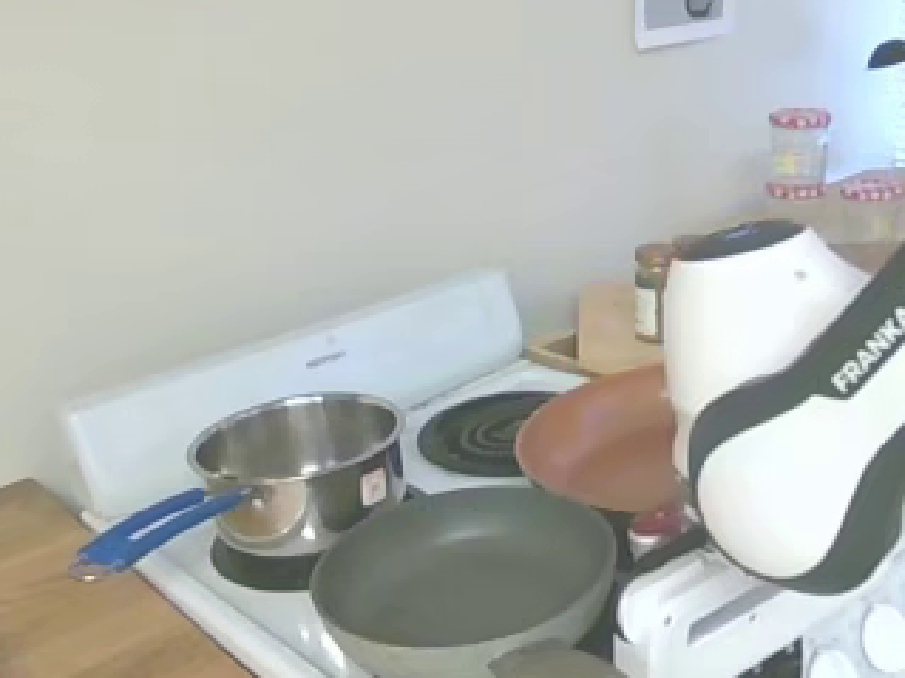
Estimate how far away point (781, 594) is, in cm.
64.3
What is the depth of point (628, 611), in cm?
59.7
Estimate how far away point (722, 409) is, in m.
0.48
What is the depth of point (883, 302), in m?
0.41
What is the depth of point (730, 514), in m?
0.47
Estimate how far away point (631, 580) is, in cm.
59.5
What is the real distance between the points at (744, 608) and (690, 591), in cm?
4.8
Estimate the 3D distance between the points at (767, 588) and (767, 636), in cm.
3.0
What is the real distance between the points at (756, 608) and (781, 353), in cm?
16.4
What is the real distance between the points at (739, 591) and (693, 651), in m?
0.04
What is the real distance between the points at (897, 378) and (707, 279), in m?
0.16
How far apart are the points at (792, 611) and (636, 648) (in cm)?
11.1
